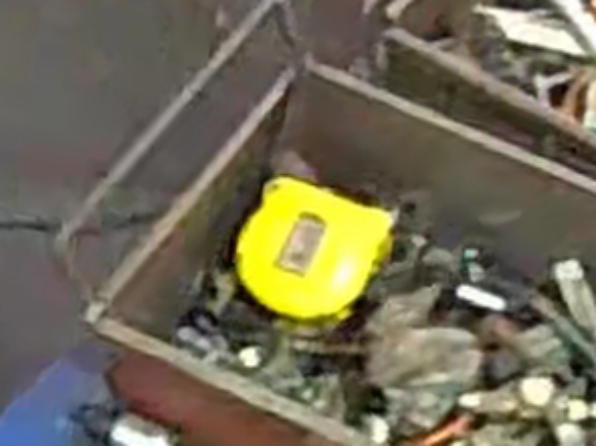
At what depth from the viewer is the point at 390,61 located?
41.87 inches

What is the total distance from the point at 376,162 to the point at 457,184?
0.216ft

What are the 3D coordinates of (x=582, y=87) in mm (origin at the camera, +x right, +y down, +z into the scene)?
(187, -89, 1060)

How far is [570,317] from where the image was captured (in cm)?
95.1

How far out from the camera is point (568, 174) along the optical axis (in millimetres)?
986

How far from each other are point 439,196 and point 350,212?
0.331 ft

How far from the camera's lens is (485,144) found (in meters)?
1.014

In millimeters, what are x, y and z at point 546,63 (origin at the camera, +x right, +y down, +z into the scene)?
(166, -106, 1078)

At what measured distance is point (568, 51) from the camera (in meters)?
1.076

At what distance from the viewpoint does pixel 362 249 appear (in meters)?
0.951

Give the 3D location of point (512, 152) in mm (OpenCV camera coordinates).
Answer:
(133, -44, 1004)

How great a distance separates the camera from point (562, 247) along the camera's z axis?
0.987 meters

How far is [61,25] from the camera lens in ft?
8.042

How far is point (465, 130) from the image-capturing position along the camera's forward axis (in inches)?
40.47

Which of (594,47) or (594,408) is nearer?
(594,408)

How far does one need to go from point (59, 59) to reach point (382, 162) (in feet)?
4.770

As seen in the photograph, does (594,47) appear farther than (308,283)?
Yes

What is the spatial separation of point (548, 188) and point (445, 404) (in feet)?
0.591

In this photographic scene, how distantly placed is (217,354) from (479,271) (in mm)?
179

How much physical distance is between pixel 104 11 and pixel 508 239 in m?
1.547
